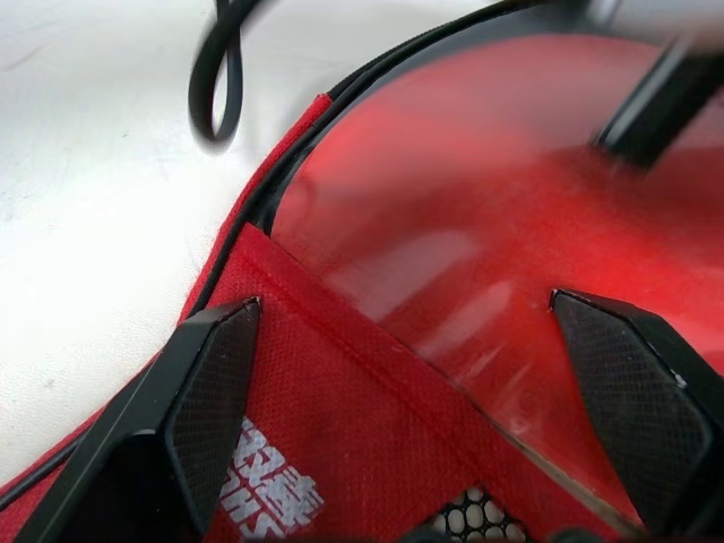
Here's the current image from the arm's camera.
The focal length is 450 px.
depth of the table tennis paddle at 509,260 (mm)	107
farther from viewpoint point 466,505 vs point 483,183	point 483,183
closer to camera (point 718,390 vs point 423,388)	point 718,390
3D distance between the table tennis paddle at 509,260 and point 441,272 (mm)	17
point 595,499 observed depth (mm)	84
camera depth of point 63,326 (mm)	120
